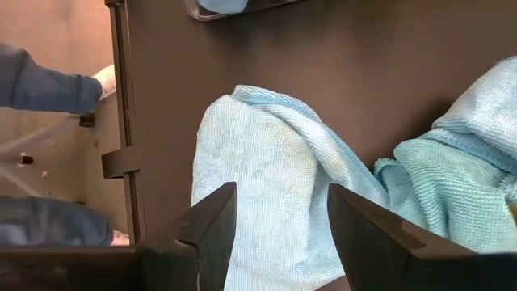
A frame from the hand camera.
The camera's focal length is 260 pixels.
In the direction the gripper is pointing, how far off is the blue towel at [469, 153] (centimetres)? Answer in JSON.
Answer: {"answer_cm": 5}
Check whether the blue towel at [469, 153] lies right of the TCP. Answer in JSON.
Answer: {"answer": true}
